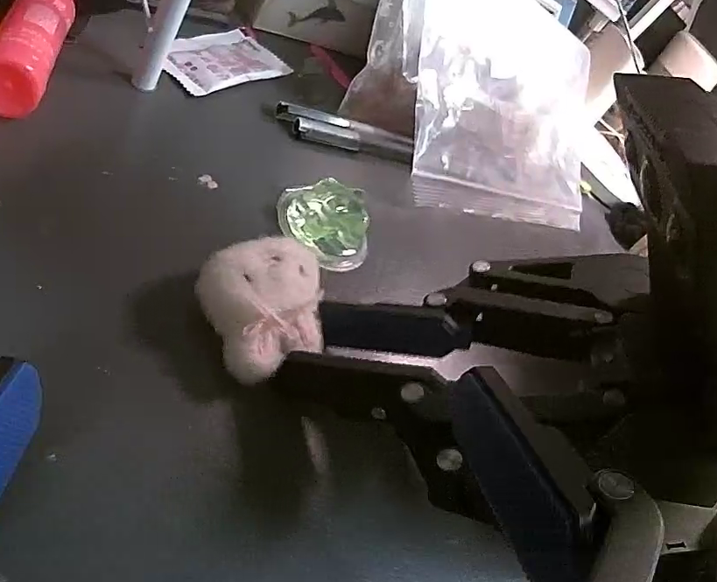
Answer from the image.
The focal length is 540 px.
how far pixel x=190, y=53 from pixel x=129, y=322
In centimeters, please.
Approximately 17.4 cm.
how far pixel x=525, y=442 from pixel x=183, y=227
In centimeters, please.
Approximately 15.8 cm.
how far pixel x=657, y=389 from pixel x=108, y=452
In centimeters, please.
Approximately 15.7 cm.
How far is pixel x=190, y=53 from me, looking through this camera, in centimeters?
Approximately 26.7 cm.
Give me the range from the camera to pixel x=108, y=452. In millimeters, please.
Approximately 141 mm.
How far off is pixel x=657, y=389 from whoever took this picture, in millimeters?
Approximately 134 mm.
